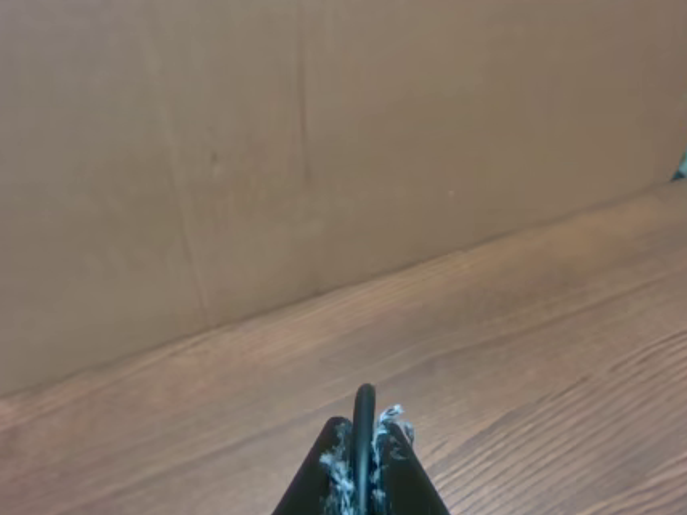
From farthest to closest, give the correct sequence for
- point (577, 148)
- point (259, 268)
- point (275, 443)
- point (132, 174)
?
point (577, 148) → point (259, 268) → point (275, 443) → point (132, 174)

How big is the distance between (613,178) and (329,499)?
35.40 inches

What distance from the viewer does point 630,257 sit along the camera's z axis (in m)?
0.748

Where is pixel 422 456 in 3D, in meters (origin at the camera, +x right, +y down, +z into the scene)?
(0.082, 0.205, 0.532)

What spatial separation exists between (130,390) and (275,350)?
168 millimetres

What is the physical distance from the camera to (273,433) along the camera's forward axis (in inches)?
21.96

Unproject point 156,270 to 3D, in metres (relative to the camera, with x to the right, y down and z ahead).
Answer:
(-0.205, 0.014, 0.586)

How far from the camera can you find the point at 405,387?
59.5cm

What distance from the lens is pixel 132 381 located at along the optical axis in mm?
614

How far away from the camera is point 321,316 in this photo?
0.680 meters

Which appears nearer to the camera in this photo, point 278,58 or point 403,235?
point 278,58

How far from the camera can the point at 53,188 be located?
1.606 ft

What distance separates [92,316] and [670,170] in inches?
36.40

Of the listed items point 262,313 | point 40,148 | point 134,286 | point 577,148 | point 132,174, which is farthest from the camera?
point 577,148

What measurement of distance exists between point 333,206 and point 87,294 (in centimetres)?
28.6

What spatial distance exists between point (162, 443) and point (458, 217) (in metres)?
0.466

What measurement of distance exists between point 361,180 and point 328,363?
0.222m

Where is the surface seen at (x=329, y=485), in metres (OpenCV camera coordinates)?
(-0.002, 0.030, 0.068)

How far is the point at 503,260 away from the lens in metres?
0.751

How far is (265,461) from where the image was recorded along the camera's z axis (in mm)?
535

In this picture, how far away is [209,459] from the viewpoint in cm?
53.9

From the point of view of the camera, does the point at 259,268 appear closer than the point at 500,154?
Yes

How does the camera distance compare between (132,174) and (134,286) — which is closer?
(132,174)
